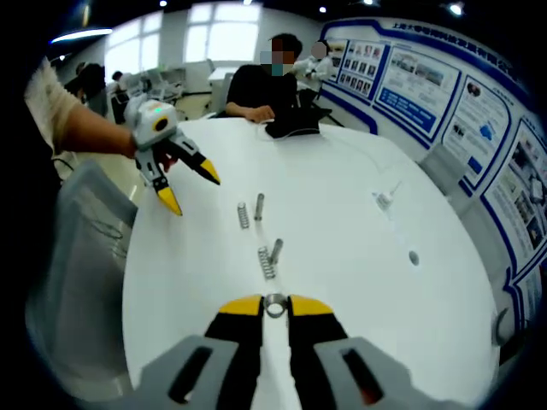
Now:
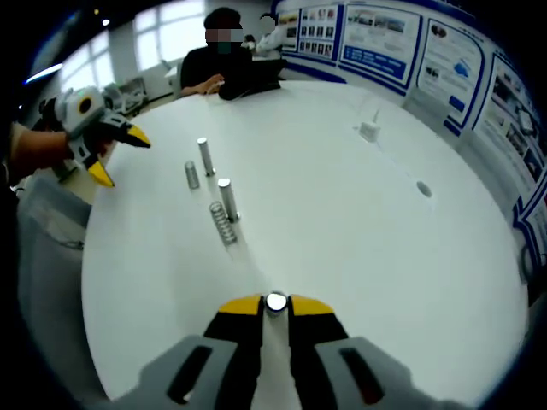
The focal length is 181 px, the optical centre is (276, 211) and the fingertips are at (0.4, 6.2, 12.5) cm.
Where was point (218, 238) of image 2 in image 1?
[261, 273]
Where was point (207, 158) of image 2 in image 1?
[260, 206]
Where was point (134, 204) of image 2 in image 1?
[188, 224]
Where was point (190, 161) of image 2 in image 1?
[242, 202]
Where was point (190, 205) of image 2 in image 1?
[240, 241]
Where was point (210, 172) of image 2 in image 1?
[258, 217]
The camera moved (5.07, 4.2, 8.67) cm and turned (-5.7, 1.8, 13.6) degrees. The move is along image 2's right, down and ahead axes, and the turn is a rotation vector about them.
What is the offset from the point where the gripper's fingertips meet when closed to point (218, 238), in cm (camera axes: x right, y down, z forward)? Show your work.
In image 1: (261, 273)
Lens distortion: small
Without the rotation = (261, 273) rotated by (5.7, -1.8, -13.6) degrees = (268, 256)
Disparity in x = 268 − 218 = 50 px
Pixels from centre = 268 − 276 = -8 px
Depth = (focal length × move right − pixels from centre × move ahead) / disparity = (181 × 5.07 − (-8) × 8.67) / 50 = (917.67 − (-69.36)) / 50 = 987.03 / 50 = 19.7 cm
Right of the camera ≈ -6.6 cm
Down from the camera ≈ 3.0 cm
From the fingertips = (right, down, depth) − fingertips = (-6.6, 3.0, 19.7) − (0.4, 6.2, 12.5) = (-7.0, -3.2, 7.2) cm
Between the fingers? no
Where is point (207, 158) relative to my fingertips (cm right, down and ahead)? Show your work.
In image 1: (260, 206)
Lens distortion: too large to triangulate
Estimated depth ≈ 22.0 cm
Right of the camera ≈ -9.2 cm
Down from the camera ≈ -7.1 cm
From the fingertips = (right, down, depth) − fingertips = (-9.2, -7.1, 22.0) − (0.4, 6.2, 12.5) = (-9.6, -13.3, 9.5) cm
Between the fingers? no
